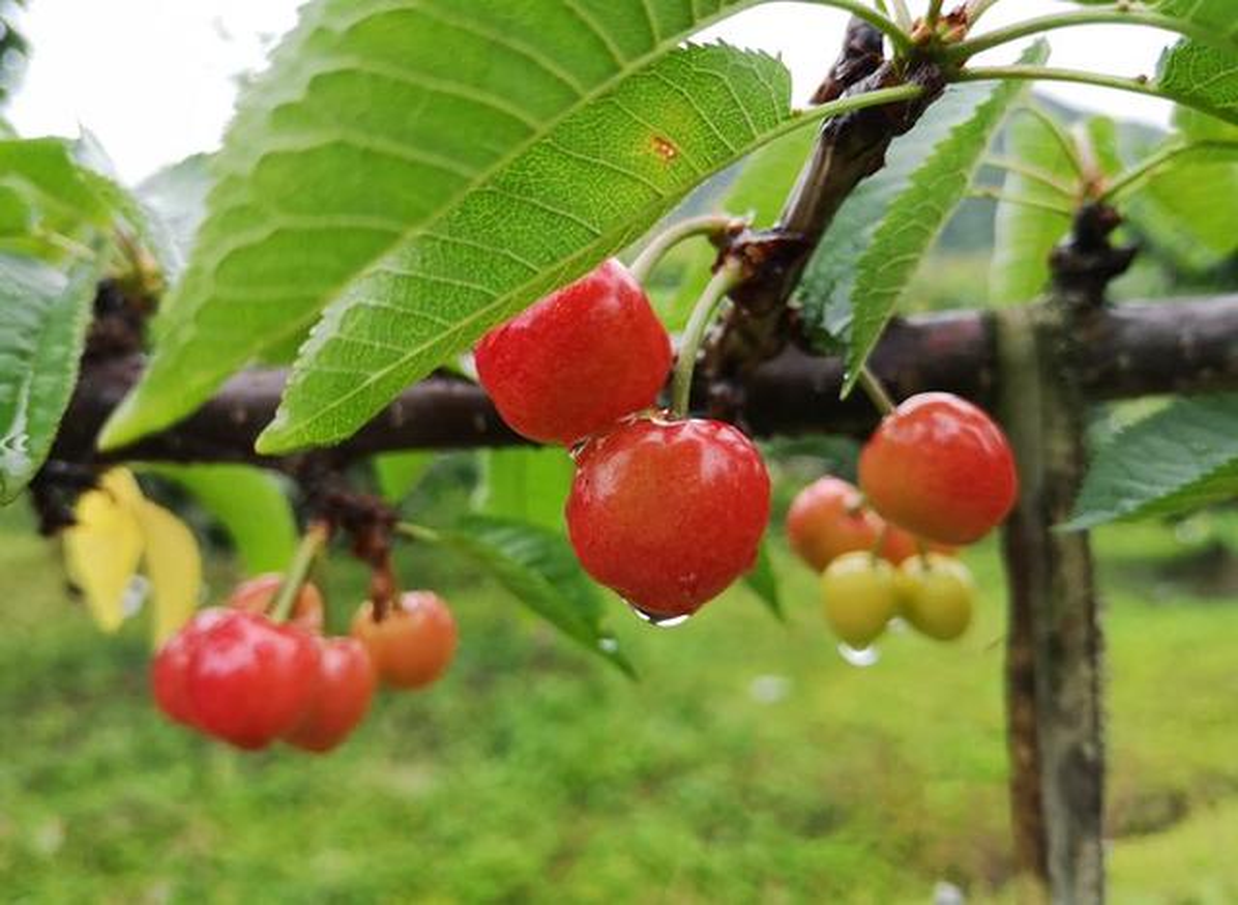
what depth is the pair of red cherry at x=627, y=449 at 7.3 inches
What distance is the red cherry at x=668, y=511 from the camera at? 7.3 inches
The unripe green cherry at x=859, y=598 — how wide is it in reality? 0.5 inches
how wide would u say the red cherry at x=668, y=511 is 0.8 inches
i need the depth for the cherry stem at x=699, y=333 7.7 inches
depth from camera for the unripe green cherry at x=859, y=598 11.9 inches
